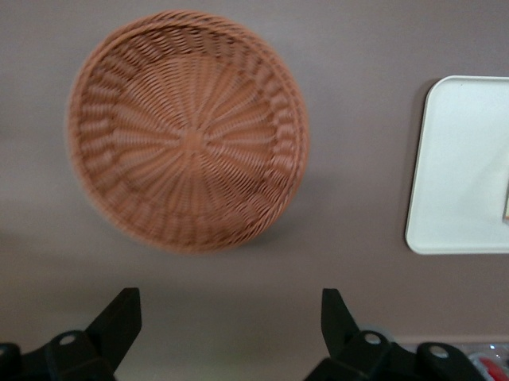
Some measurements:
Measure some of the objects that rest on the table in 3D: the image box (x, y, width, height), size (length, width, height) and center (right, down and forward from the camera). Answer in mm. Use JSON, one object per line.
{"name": "round wicker basket", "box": [68, 11, 241, 241], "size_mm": [282, 282, 58], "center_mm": [-81, -65, 404]}

